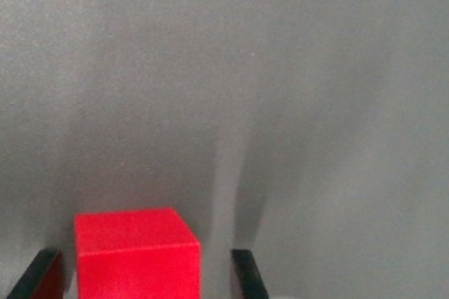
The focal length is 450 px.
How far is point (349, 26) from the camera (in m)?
0.171
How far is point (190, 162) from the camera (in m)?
0.162
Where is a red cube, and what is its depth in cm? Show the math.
Position in the image: (137, 256)
Edge pixels: (79, 291), (200, 285)
Size in pixels = sqrt((200 - 79)^2 + (291 - 285)^2) = 121 px
Real size: about 3.4 cm
Distance = focal length * real size / size in pixels = 450 * 3.4 / 121 = 12.6 cm
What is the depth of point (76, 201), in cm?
15.3
